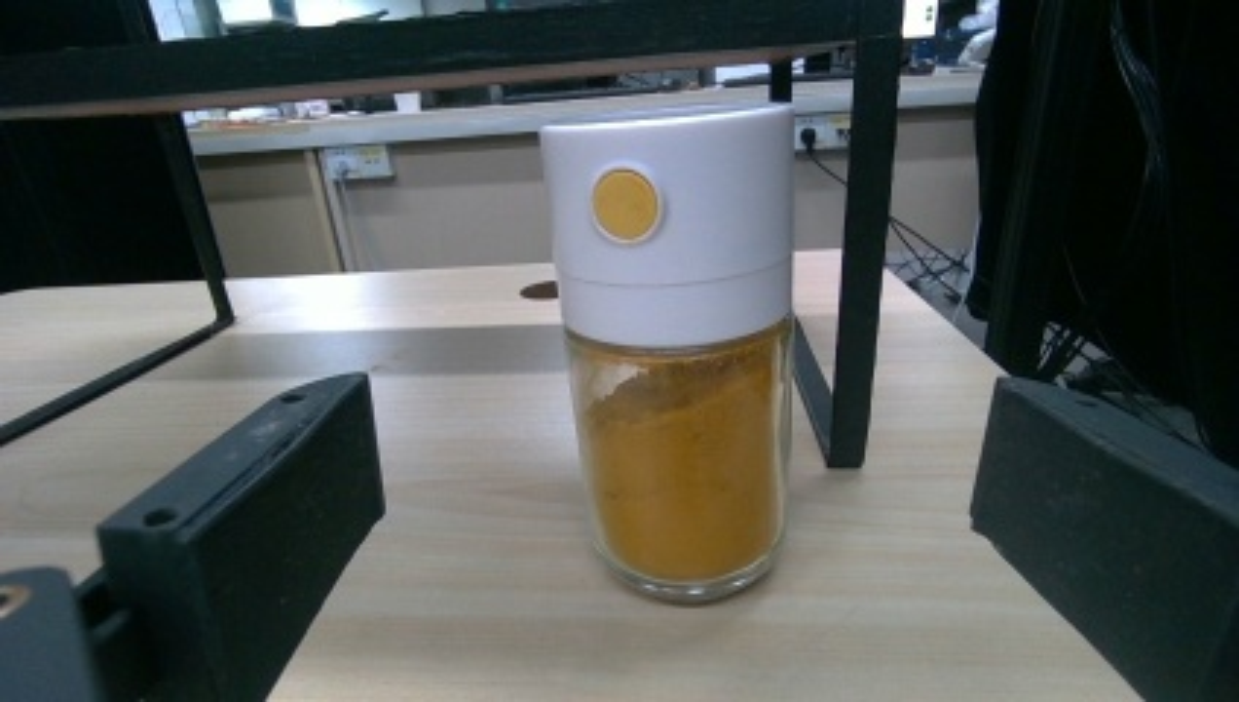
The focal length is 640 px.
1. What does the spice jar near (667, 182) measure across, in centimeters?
About 5.2 cm
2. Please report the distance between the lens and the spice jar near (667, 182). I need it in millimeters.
About 122 mm
